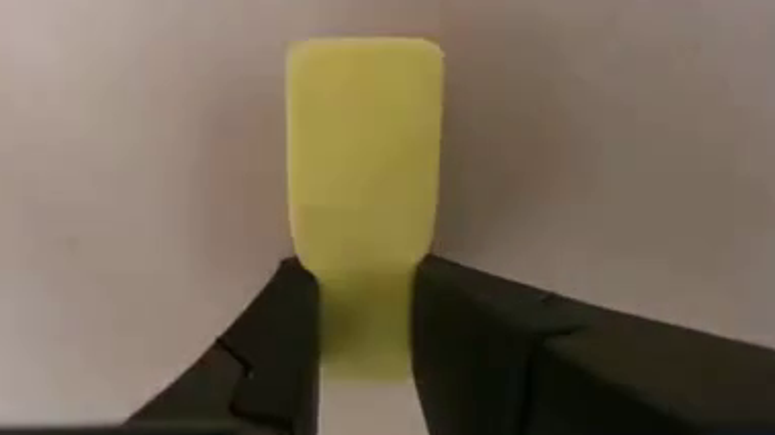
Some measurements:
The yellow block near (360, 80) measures 0.8 inches across.
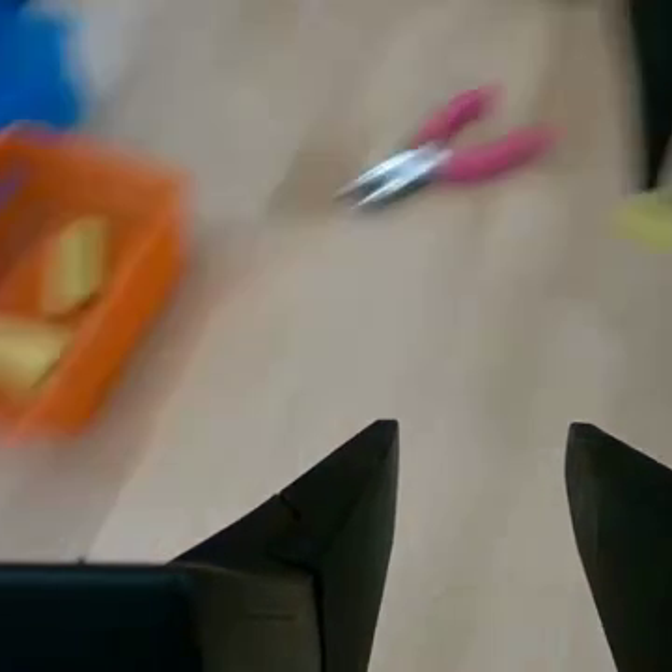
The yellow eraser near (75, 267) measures 1.4 inches across.
